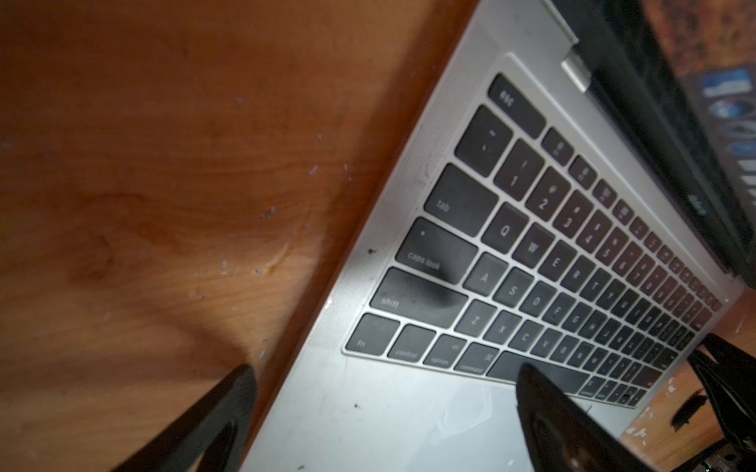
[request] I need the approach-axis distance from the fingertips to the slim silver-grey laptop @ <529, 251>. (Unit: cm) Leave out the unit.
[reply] 3.5
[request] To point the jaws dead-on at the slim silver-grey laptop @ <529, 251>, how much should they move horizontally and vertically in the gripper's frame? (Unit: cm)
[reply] 6.3 right and 2.9 up
